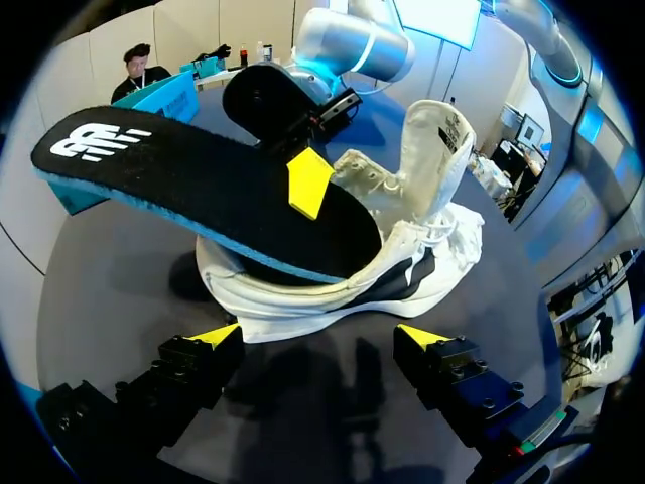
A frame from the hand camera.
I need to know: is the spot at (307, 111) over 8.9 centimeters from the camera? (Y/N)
Y

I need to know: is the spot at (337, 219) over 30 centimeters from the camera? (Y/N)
N

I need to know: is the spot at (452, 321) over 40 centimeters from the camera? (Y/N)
N

